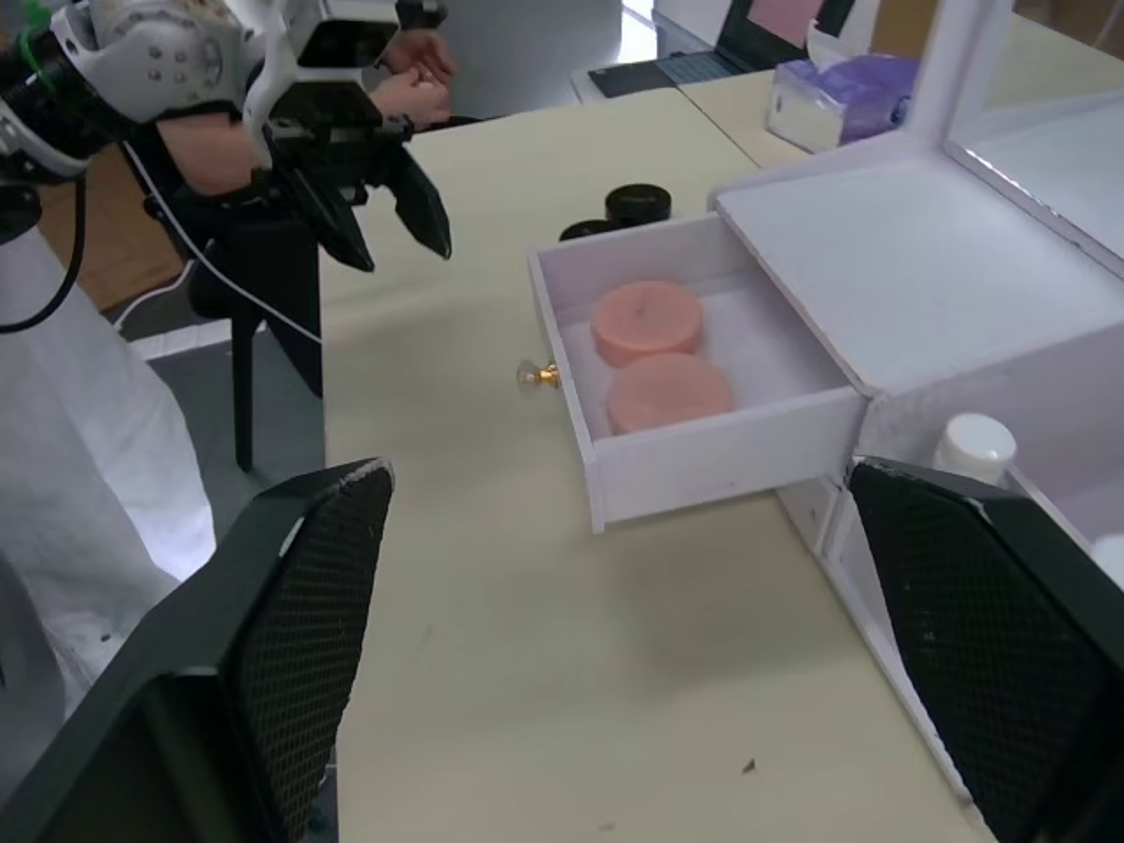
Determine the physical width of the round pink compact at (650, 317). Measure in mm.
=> Roughly 54 mm.
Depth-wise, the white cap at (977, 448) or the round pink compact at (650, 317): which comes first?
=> The white cap sits closer.
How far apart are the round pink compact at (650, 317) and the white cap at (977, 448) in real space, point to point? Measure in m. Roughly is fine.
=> Roughly 0.15 m.
